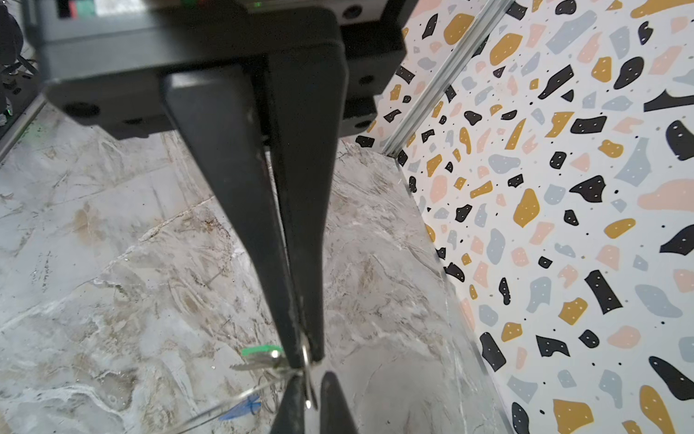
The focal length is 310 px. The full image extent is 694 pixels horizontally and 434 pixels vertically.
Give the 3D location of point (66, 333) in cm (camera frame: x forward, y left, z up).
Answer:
(27.1, 26.9, -10.5)

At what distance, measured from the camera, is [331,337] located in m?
0.430

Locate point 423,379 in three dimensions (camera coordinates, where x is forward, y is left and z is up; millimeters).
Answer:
(472, -107, -221)

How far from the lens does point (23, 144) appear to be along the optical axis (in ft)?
1.149

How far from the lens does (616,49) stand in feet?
1.708

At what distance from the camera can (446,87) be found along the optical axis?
79.8 cm

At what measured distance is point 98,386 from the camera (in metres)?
0.263

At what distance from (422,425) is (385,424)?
60 mm

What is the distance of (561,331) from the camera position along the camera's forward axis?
51.3cm

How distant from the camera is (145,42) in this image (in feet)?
0.213

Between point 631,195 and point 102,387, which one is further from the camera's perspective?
point 631,195

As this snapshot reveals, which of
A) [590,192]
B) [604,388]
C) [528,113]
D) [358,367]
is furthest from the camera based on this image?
[528,113]

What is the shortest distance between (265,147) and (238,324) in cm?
33.9

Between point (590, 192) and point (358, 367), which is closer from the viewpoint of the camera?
point (358, 367)

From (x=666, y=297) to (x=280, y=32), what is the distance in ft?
1.826

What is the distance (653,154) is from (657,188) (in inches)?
1.77

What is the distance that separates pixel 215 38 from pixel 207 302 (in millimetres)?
353

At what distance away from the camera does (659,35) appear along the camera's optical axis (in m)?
0.481

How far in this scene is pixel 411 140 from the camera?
874 millimetres

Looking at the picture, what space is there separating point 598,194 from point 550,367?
25.5 centimetres

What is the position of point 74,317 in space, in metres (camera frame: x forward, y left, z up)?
(0.281, 0.271, -0.094)

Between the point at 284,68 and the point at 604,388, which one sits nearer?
the point at 284,68

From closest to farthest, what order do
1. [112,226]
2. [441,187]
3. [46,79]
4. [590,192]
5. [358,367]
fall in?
1. [46,79]
2. [112,226]
3. [358,367]
4. [590,192]
5. [441,187]
